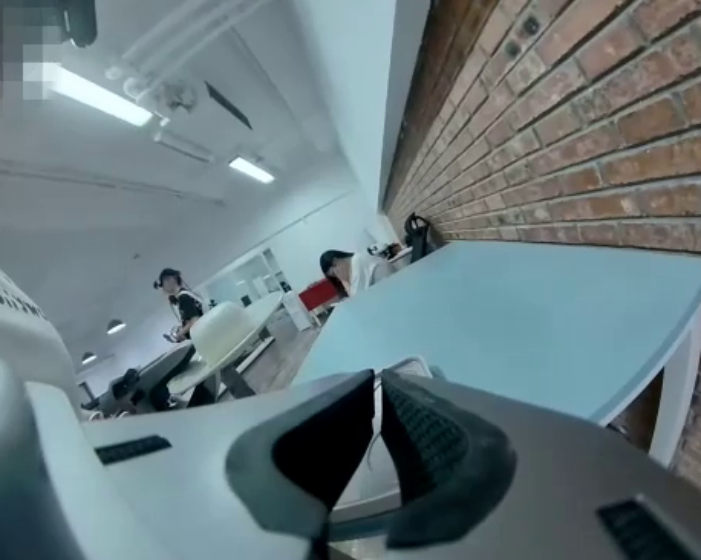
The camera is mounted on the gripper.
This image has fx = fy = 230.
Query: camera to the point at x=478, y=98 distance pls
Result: About 44.9cm.
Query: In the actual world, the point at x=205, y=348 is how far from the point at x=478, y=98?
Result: About 76.3cm.
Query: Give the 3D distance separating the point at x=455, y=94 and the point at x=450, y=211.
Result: About 65.9cm.
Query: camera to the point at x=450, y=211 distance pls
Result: About 111.0cm.
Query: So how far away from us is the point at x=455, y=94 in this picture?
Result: About 52.3cm.
